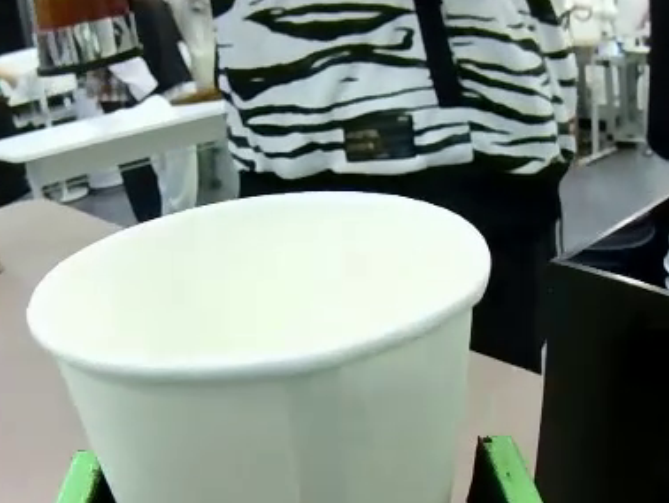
- measured depth of the surface at (x=128, y=117) (m): 2.01
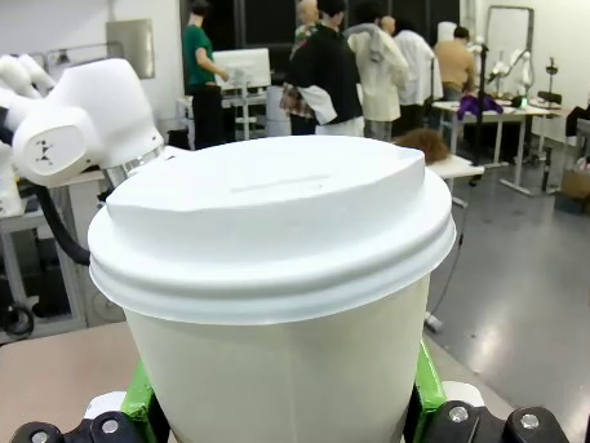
- measured depth of the surface at (x=498, y=234) (m): 3.52
